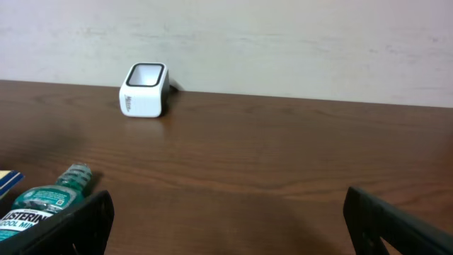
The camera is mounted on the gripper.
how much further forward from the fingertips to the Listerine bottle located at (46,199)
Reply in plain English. To be level with the Listerine bottle located at (46,199), the gripper must still advance 0.116m.
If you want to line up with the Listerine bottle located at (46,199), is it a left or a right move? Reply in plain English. From the hand's current position, the Listerine bottle located at (46,199) is to the left.
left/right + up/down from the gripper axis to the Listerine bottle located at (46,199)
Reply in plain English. The sideways and vertical offset from the gripper's axis to the Listerine bottle located at (46,199) is 0.192m left and 0.101m down.
